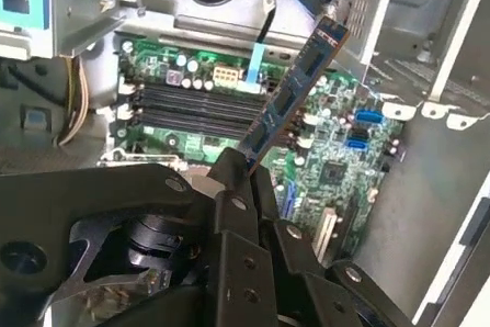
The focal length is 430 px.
What does the ram seen at <297, 80> measure lengthwise? Approx. 0.051 metres.
Camera distance of the ram seen at <297, 80>? Approx. 0.140 metres.
